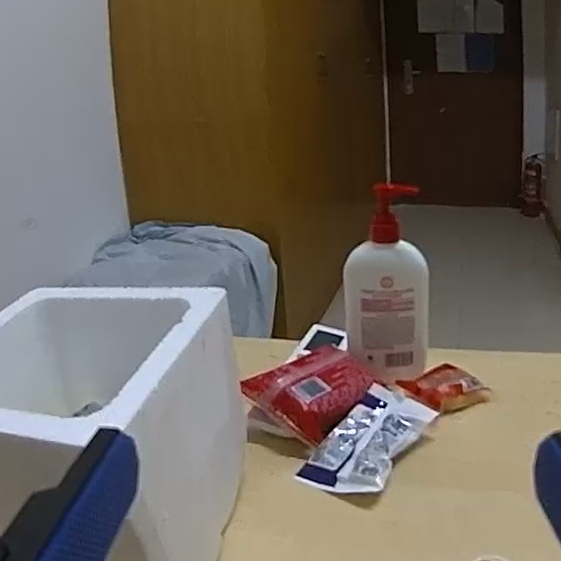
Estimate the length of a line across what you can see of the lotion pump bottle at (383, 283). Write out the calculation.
True size ≈ 8.1 cm
Edge pixels: (343, 283), (428, 283)
Size in pixels = 428 − 343 = 85 px
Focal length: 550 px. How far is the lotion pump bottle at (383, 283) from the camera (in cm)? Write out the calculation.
Depth = focal length × true size / size in pixels = 550 × 8.1 / 85 = 52.4 cm
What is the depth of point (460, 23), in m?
3.639
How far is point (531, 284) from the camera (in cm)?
267.1
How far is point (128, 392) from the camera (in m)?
0.257
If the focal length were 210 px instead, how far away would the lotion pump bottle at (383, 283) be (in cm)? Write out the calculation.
Depth = focal length × true size / size in pixels = 210 × 8.1 / 85 = 20.0 cm
